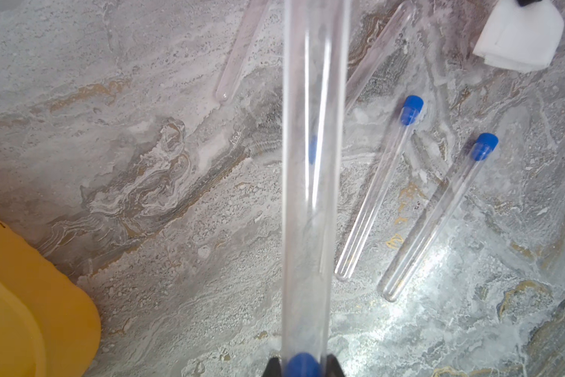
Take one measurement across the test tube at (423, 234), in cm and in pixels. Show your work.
Physical size ≈ 16.0 cm
Edges: (384, 297), (488, 133)
Size in the image = √((488 − 384)² + (297 − 133)²) = 194 px
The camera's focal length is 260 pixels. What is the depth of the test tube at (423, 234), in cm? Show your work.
Distance from the camera = focal length × physical size / size in the image = 260 × 16.0 / 194 = 21.4 cm
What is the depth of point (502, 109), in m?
0.235
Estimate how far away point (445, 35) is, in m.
0.236
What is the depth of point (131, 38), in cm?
22.5
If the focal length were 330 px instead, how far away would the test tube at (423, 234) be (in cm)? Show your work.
Distance from the camera = focal length × physical size / size in the image = 330 × 16.0 / 194 = 27.2 cm
